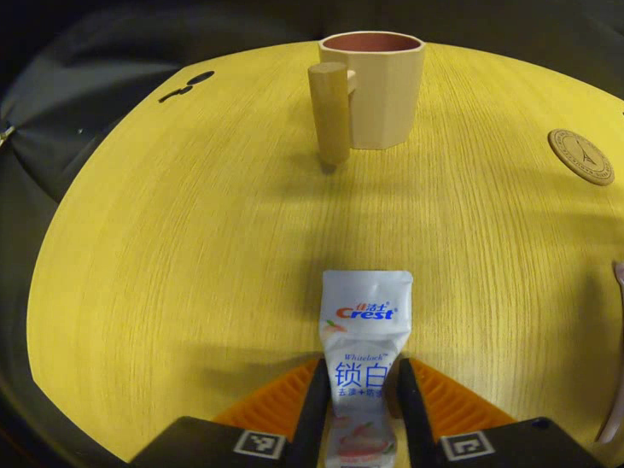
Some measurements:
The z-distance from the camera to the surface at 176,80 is 41.1 centimeters.
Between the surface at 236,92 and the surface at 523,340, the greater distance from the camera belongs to the surface at 236,92.
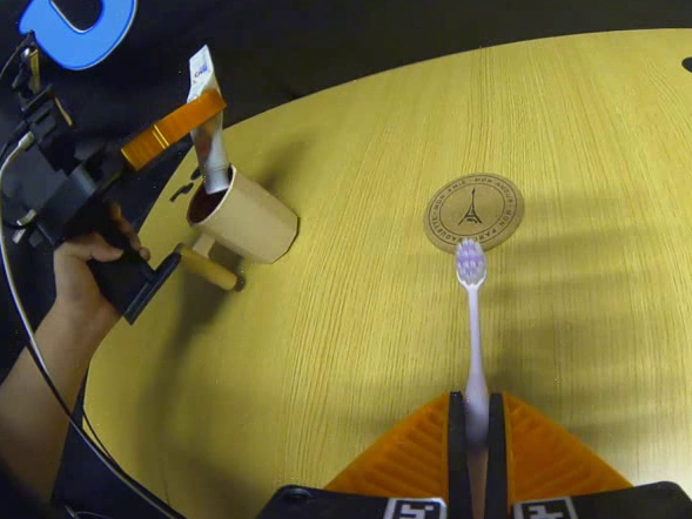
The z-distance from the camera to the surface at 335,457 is 26.7 centimeters.
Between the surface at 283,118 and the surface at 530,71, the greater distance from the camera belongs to the surface at 283,118.
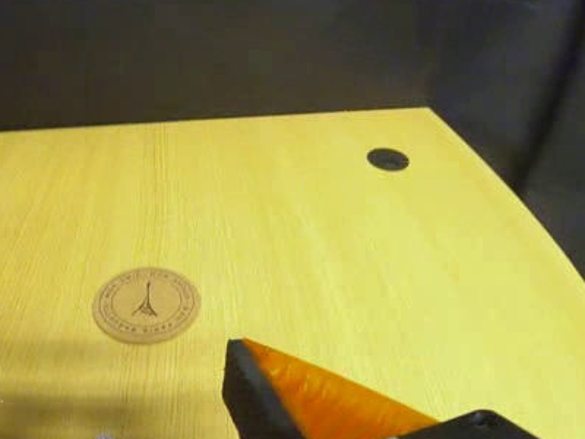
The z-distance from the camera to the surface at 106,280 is 38.7 centimeters.
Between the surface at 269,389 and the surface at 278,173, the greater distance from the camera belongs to the surface at 278,173.
